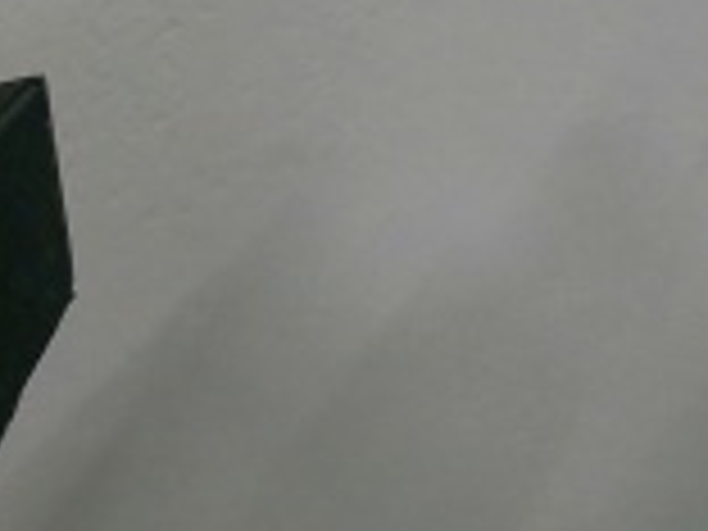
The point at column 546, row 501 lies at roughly 12.3 cm from the camera.
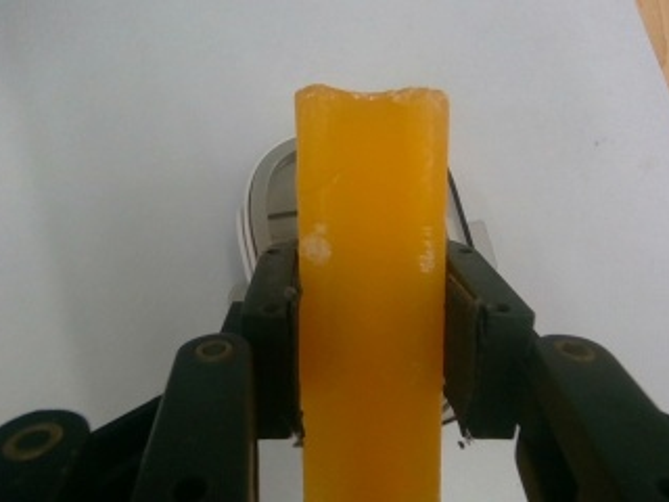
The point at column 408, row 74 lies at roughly 24.2 cm from the camera.
